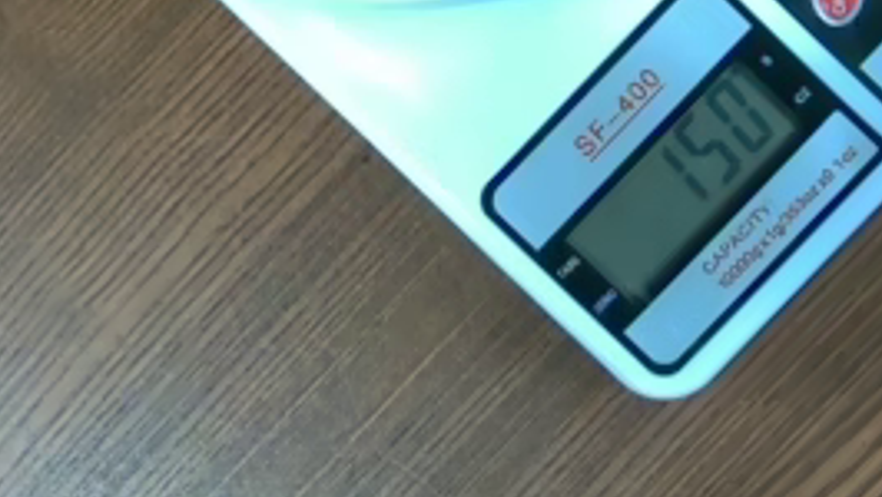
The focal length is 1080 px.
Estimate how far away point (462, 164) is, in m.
0.224
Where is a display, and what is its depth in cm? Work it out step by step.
Pixel: (701, 167)
Edge pixels: (601, 270), (771, 94)
Size in pixels = √((771 − 601)² + (270 − 94)²) = 245 px
Real size ≈ 5.1 cm
Depth = focal length × real size ÷ size in pixels = 1080 × 5.1 ÷ 245 = 22.5 cm
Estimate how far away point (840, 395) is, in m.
0.237
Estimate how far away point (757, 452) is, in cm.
23.8
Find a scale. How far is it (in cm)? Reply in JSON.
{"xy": [664, 114], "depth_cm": 22.2}
